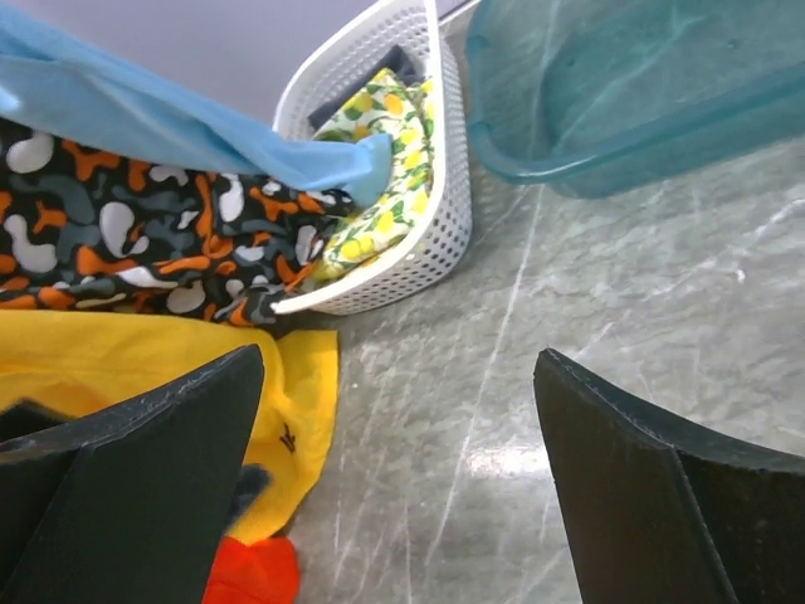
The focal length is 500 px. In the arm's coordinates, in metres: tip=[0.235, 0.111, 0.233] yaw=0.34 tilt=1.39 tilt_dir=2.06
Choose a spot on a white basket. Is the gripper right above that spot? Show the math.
White basket: at (429, 252)
Going straight down, the gripper lands at: (631, 456)
Gap right in the image ≈ -0.113 m
Gap up in the image ≈ 0.165 m
Image right, in the arm's axes = (cos(yaw), sin(yaw)) = (cos(0.34), sin(0.34)) = (0.943, 0.333)
Image up, in the arm's axes = (-sin(yaw), cos(yaw)) = (-0.333, 0.943)
Move = gap right · image right + gap up · image up = -0.113 · (0.943, 0.333) + 0.165 · (-0.333, 0.943) = (-0.162, 0.118) m
Goal = tip + move = (0.235, 0.111) + (-0.162, 0.118) = (0.073, 0.229) m
Distance to move = √((-0.162)² + 0.118²) = 0.200 m
Lined up (within 0.02 m)? 0.200 ≥ 0.02, so no
